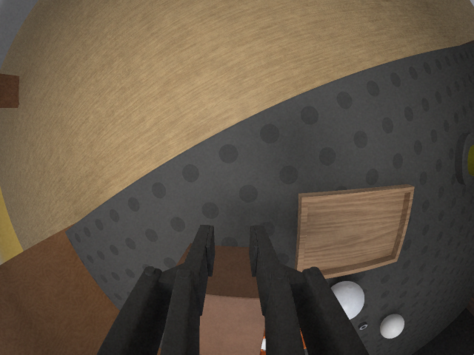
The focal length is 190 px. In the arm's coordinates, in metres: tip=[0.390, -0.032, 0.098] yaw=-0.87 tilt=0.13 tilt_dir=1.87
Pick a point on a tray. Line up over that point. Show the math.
Tray: pixel (352, 228)
Going straight down, the gripper lands at: (241, 202)
Error right in the image ≈ 0.130 m
Error up in the image ≈ -0.030 m
Image right, in the arm's axes = (cos(yaw), sin(yaw)) = (cos(-0.87), sin(-0.87)) = (0.645, -0.764)
Image up, in the arm's axes = (-sin(yaw), cos(yaw)) = (0.764, 0.645)
Move = error right · image right + error up · image up = 0.130 · (0.645, -0.764) + (-0.030) · (0.764, 0.645) = (0.061, -0.119) m
New position = tip + move = (0.390, -0.032) + (0.061, -0.119) = (0.451, -0.151) m
Distance to move = √(0.061² + (-0.119)²) = 0.134 m
Lined up before moving (within 0.02 m)? 0.134 ≥ 0.02, so no
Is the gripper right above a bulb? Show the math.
Bulb: pixel (349, 297)
Going straight down, the gripper lands at: (241, 202)
Error right in the image ≈ 0.134 m
Error up in the image ≈ -0.104 m
Image right, in the arm's axes = (cos(yaw), sin(yaw)) = (cos(-0.87), sin(-0.87)) = (0.645, -0.764)
Image up, in the arm's axes = (-sin(yaw), cos(yaw)) = (0.764, 0.645)
Move = error right · image right + error up · image up = 0.134 · (0.645, -0.764) + (-0.104) · (0.764, 0.645) = (0.007, -0.169) m
New position = tip + move = (0.390, -0.032) + (0.007, -0.169) = (0.397, -0.201) m
Distance to move = √(0.007² + (-0.169)²) = 0.169 m
Lined up (within 0.02 m)? 0.169 ≥ 0.02, so no
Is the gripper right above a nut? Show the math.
Nut: pixel (362, 325)
Going straight down, the gripper lands at: (241, 202)
Error right in the image ≈ 0.233 m
Error up in the image ≈ -0.244 m
Image right, in the arm's axes = (cos(yaw), sin(yaw)) = (cos(-0.87), sin(-0.87)) = (0.645, -0.764)
Image up, in the arm's axes = (-sin(yaw), cos(yaw)) = (0.764, 0.645)
Move = error right · image right + error up · image up = 0.233 · (0.645, -0.764) + (-0.244) · (0.764, 0.645) = (-0.036, -0.335) m
New position = tip + move = (0.390, -0.032) + (-0.036, -0.335) = (0.354, -0.367) m
Distance to move = √((-0.036)² + (-0.335)²) = 0.337 m
Lined up (within 0.02 m)? 0.337 ≥ 0.02, so no
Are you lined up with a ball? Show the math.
Ball: pixel (387, 321)
Going straight down, the gripper lands at: (241, 202)
Error right in the image ≈ 0.287 m
Error up in the image ≈ -0.238 m
Image right, in the arm's axes = (cos(yaw), sin(yaw)) = (cos(-0.87), sin(-0.87)) = (0.645, -0.764)
Image up, in the arm's axes = (-sin(yaw), cos(yaw)) = (0.764, 0.645)
Move = error right · image right + error up · image up = 0.287 · (0.645, -0.764) + (-0.238) · (0.764, 0.645) = (0.003, -0.373) m
New position = tip + move = (0.390, -0.032) + (0.003, -0.373) = (0.393, -0.405) m
Distance to move = √(0.003² + (-0.373)²) = 0.373 m
Lined up (within 0.02 m)? 0.373 ≥ 0.02, so no
